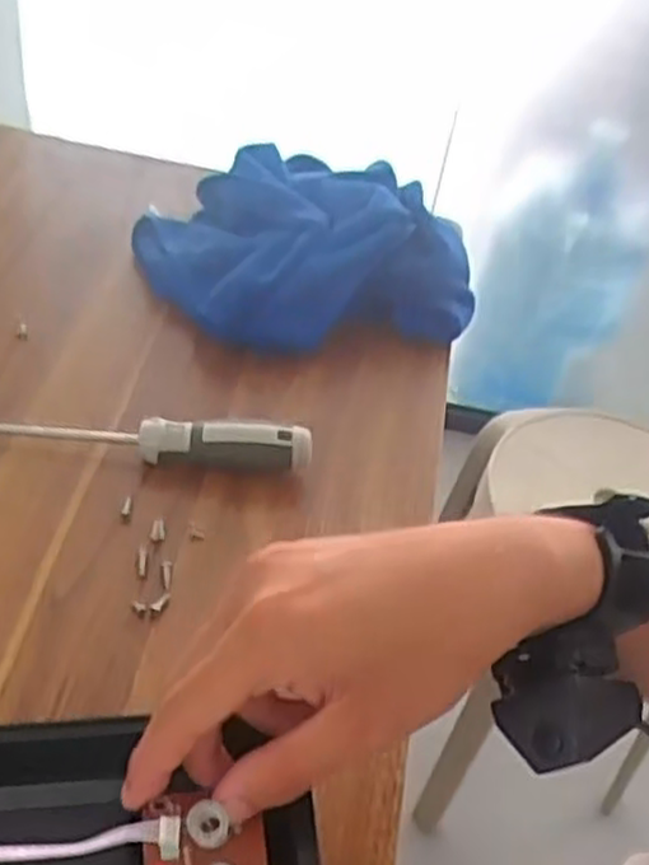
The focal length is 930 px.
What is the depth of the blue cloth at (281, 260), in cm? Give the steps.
Endpoints: (133, 256), (462, 239)
Real size ≈ 21.2 cm
Size in pixels = √((462 - 133)² + (256 - 239)²) = 329 px
Distance = focal length · real size / size in pixels = 930 · 21.2 / 329 = 59.9 cm
